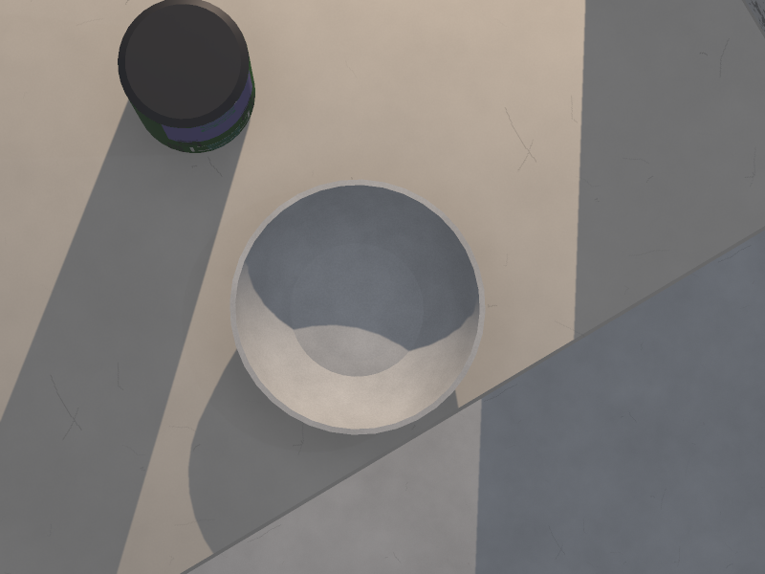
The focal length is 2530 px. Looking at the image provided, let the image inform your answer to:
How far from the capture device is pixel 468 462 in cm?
217.5

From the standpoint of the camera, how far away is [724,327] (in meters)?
2.187

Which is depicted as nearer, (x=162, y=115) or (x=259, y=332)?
(x=162, y=115)

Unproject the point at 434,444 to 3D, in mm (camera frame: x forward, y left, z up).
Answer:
(2175, -45, -135)

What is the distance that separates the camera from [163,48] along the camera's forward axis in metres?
1.267

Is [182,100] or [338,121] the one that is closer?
[182,100]

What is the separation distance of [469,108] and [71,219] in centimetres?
22.6

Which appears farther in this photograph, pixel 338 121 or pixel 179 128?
pixel 338 121

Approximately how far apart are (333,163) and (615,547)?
86.8 cm

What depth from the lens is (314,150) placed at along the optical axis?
1.389 m

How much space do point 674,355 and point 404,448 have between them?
24.6 centimetres

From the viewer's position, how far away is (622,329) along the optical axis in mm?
2185

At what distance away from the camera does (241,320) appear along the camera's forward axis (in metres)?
1.350

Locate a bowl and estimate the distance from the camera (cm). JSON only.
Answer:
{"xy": [357, 307], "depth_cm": 138.0}

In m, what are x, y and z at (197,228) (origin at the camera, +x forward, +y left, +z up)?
(1.385, 0.101, 0.032)

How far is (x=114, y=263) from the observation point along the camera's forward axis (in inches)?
54.42

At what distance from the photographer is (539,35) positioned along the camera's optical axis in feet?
4.577

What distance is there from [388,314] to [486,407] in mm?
807
